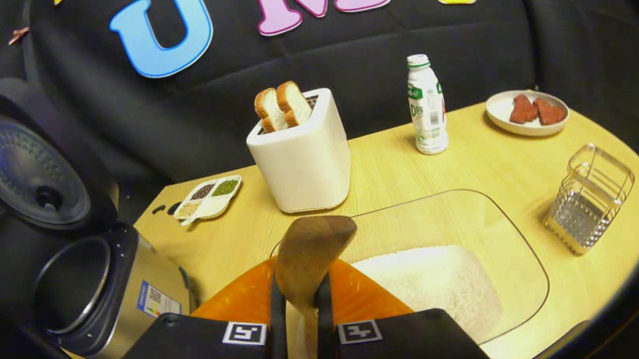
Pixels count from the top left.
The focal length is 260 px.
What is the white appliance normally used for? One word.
Toasting
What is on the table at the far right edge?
A metal wire basket
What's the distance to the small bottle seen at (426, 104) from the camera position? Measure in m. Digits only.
0.393
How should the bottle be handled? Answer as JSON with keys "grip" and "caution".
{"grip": "around the middle of the body", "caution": "keep it upright and don't squeeze hard"}
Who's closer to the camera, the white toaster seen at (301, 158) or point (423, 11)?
white toaster seen at (301, 158)
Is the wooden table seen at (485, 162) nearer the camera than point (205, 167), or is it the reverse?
wooden table seen at (485, 162)
